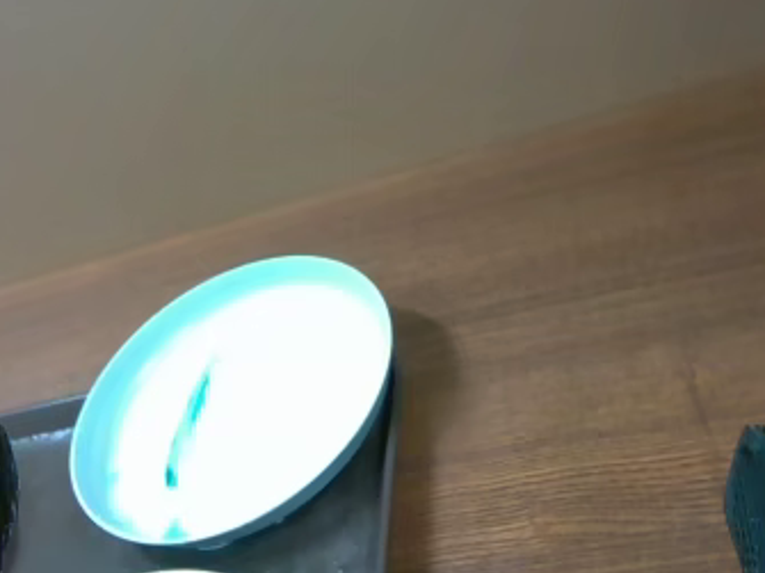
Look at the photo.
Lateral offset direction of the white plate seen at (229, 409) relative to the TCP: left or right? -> left
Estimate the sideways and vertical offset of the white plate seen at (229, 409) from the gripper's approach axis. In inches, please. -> 3.1 inches left and 8.0 inches down
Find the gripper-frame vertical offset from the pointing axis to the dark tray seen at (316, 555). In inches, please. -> 7.8 inches down
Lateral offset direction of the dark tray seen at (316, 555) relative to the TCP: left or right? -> left
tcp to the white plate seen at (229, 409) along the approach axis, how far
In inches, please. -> 9.4 inches
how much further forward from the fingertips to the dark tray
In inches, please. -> 5.8 inches
